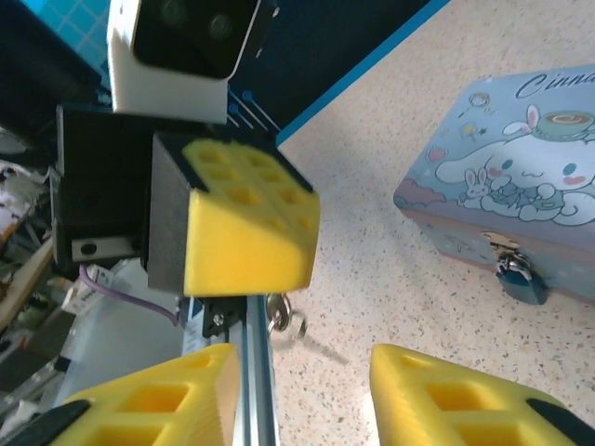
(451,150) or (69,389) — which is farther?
(69,389)

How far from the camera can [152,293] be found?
2.189ft

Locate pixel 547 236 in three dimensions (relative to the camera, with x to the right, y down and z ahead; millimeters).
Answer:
(127, 5, 185)

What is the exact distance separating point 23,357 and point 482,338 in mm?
3240

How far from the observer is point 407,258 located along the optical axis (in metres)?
0.33

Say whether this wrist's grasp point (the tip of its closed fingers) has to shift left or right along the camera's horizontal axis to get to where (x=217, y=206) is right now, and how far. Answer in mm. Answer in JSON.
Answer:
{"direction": "left", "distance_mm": 24}

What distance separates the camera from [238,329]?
43.7 cm

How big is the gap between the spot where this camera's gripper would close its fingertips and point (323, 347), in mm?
255

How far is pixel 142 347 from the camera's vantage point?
571 mm

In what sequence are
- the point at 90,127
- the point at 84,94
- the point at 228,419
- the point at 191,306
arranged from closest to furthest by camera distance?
the point at 228,419 → the point at 90,127 → the point at 84,94 → the point at 191,306

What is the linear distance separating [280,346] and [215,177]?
0.29 metres

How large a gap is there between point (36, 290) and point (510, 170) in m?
2.04

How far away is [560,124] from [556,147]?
1.8 centimetres

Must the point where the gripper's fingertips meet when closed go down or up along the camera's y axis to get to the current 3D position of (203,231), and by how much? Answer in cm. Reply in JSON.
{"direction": "up", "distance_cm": 3.3}

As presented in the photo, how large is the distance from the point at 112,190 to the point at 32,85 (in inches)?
3.04

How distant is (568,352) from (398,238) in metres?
0.17

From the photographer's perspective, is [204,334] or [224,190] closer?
[224,190]

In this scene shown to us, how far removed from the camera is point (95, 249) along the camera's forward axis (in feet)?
0.49

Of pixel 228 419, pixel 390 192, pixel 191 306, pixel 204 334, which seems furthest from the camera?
pixel 191 306

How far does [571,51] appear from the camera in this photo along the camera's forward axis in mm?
345

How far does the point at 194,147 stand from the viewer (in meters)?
0.12

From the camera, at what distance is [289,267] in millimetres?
106

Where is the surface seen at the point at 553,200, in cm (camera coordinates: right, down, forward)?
(13.7, -1.4, 19.3)

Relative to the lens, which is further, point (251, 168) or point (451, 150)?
point (451, 150)

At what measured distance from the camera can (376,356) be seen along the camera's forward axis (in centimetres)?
8.6

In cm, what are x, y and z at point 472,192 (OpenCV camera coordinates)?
(11.1, -2.2, 23.1)

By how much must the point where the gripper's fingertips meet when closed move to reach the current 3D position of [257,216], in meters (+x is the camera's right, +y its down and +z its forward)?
(-0.014, -0.037, 0.013)
